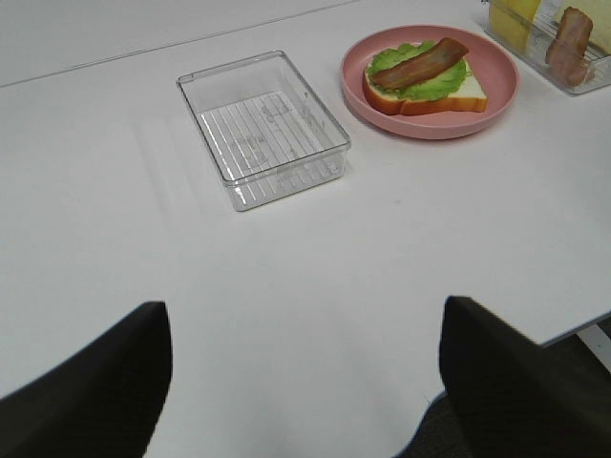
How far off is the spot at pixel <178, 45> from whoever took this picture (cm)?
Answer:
approx. 68.2 cm
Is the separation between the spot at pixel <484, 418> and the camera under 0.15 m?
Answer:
yes
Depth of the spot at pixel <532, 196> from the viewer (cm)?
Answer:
approx. 47.6 cm
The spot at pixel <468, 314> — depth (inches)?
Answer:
approx. 4.1 in
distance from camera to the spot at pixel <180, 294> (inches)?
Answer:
approx. 16.3 in
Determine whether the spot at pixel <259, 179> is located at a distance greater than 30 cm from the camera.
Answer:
yes
